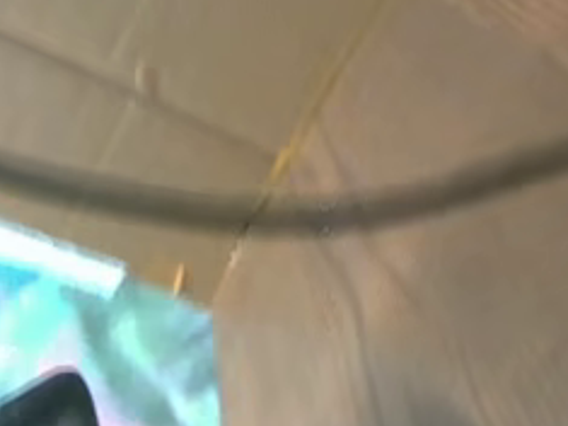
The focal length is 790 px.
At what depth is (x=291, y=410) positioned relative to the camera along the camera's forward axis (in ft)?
2.145

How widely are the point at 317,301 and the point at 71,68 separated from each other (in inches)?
14.92

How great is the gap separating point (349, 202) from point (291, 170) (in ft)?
0.694

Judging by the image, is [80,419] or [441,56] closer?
[80,419]

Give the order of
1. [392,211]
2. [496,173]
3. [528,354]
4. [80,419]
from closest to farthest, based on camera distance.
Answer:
[80,419], [528,354], [496,173], [392,211]

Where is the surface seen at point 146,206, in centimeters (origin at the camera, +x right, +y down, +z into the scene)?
(-15.1, -0.9, 94.4)

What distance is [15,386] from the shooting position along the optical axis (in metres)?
1.012

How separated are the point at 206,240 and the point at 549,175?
582 mm

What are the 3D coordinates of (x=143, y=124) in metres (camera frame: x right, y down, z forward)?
(-0.148, -0.098, 0.899)

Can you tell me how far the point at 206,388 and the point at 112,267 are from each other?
8.27 inches

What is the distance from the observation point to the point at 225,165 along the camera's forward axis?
930 millimetres

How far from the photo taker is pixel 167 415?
106.2cm

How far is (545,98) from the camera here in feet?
1.557

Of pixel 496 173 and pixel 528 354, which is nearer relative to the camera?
pixel 528 354

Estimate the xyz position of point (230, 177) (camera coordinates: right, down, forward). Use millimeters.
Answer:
(-57, -42, 937)

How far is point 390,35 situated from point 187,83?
233mm

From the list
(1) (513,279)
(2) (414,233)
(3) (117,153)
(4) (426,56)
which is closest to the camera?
(1) (513,279)

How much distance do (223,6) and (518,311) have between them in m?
0.541

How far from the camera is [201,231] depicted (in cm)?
96.2

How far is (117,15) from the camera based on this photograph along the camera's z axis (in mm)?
843

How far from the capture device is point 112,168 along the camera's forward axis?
36.11 inches

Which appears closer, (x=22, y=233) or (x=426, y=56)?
(x=426, y=56)

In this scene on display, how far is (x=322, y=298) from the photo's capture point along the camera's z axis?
68.1cm
